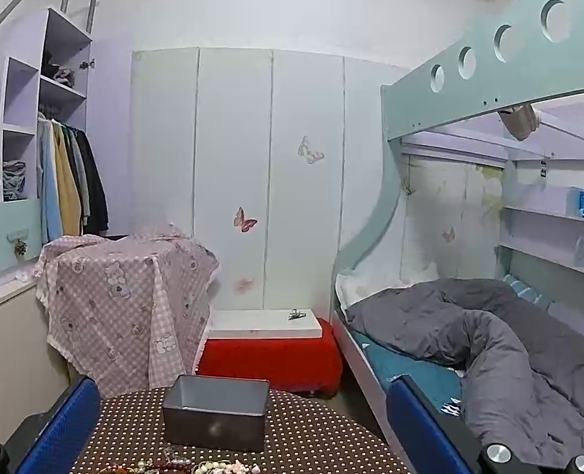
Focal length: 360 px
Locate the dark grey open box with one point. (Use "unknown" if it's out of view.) <217, 414>
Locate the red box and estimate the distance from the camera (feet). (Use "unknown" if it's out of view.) <272, 359>, 5.4 feet
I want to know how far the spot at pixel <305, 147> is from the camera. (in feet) I'd say 6.2 feet.
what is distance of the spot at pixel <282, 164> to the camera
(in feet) 6.2 feet from the camera.
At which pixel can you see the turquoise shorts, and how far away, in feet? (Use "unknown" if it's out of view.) unknown
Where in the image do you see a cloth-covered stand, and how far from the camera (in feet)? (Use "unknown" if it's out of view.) <127, 301>, 3.7 feet
